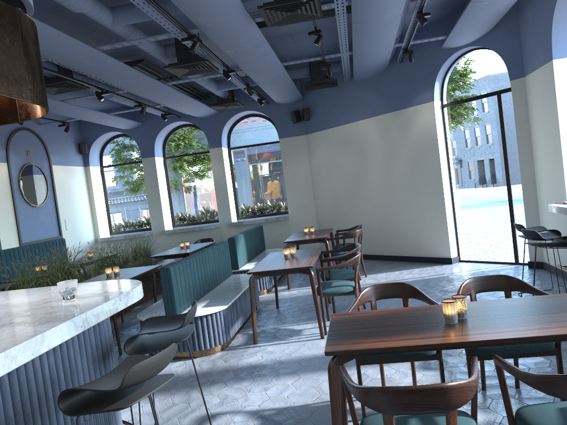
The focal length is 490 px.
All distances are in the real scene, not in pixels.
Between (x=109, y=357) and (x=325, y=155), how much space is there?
7.78 metres

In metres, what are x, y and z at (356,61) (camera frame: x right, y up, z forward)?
(1.15, 2.39, 7.78)

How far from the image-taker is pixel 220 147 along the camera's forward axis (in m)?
10.9

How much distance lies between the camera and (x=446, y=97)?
8.01 metres

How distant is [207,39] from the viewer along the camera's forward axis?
23.6ft

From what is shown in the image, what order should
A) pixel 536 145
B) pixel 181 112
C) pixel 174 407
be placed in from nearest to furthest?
pixel 174 407, pixel 536 145, pixel 181 112

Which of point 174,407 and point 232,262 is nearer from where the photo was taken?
point 174,407

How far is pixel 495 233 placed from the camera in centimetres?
762

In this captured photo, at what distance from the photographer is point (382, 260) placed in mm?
9293

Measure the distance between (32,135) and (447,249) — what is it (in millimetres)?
8099

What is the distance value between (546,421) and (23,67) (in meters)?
3.02

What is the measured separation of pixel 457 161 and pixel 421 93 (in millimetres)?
1274

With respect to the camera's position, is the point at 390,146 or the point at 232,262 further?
the point at 390,146

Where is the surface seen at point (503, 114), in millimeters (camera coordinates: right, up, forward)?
(3247, 1446, 7263)

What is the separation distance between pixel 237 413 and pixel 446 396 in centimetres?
214

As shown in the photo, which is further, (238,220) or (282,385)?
(238,220)

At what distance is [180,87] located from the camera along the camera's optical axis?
9.99 metres

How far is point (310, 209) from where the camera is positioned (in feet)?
35.2

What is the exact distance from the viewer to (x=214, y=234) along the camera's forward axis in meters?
11.1

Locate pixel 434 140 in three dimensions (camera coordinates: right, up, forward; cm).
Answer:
(247, 118, 805)

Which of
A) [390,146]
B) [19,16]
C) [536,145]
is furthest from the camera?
[390,146]

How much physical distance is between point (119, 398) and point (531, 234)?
14.1 ft

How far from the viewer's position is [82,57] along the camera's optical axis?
226 inches
